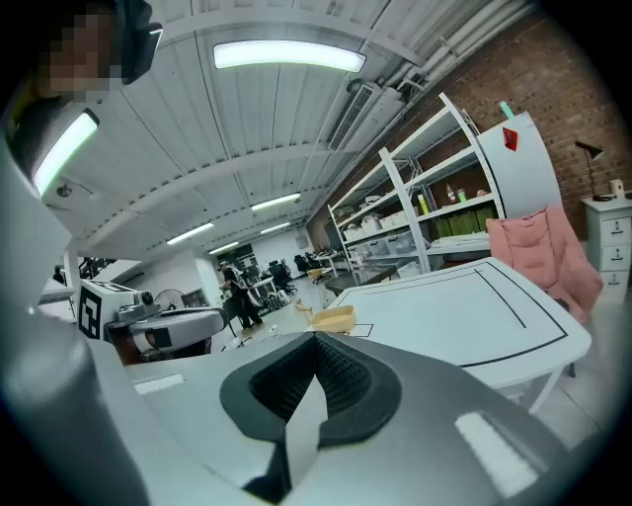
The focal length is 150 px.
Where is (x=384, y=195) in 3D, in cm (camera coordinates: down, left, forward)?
(-121.8, -134.4, 270.0)

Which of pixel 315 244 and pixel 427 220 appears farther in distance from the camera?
pixel 315 244

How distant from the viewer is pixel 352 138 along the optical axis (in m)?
2.079

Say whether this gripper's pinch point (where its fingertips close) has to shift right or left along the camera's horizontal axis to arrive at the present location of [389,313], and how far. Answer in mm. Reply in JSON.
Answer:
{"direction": "right", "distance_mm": 268}

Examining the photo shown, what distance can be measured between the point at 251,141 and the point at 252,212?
281.9 cm

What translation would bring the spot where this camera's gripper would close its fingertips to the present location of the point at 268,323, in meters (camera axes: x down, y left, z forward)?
(1.359, 1.019, 2.803)

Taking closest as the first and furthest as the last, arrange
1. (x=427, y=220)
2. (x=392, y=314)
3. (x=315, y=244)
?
(x=392, y=314) → (x=427, y=220) → (x=315, y=244)

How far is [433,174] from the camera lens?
1.278 m

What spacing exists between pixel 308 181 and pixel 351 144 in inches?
72.65

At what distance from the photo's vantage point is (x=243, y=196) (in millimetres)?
3242

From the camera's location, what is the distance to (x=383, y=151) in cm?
163.8

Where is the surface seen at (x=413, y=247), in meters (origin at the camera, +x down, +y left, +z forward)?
(-0.120, -1.289, 1.800)

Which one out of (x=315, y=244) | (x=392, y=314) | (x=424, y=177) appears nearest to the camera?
(x=392, y=314)

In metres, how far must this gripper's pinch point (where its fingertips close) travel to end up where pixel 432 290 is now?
0.615

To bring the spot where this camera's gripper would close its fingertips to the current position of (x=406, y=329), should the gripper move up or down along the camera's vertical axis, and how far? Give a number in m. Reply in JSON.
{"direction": "down", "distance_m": 0.160}

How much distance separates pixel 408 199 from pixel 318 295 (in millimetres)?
2975

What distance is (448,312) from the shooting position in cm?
34.3

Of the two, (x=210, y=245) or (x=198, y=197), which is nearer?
(x=198, y=197)

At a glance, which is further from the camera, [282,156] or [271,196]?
[271,196]

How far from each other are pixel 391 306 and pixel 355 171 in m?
3.490

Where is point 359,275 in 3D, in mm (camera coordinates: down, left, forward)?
(212, -485, 1643)

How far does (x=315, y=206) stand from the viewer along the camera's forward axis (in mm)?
5543

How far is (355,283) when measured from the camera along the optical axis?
141.3 cm

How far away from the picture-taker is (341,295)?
845mm

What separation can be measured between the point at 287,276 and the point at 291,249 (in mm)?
1056

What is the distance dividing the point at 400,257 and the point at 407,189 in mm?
961

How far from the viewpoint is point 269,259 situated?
17.715 ft
